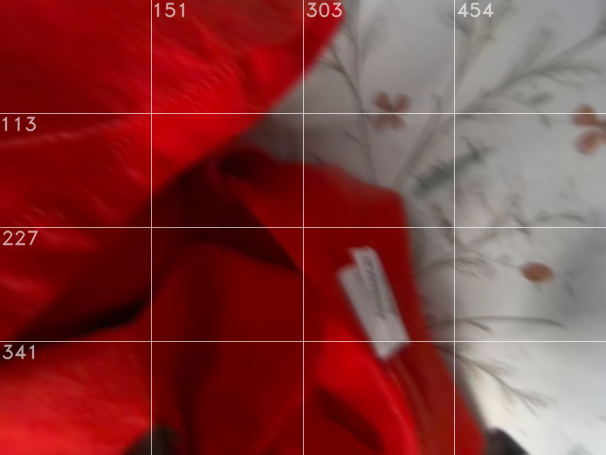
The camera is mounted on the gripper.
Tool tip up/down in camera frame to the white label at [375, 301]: Up.
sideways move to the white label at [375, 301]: Right by 0.6 inches.
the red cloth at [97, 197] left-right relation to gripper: Left.
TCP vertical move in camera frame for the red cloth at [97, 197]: Up.
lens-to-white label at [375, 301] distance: 4.2 inches.
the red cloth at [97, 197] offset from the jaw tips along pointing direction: 1.1 inches.
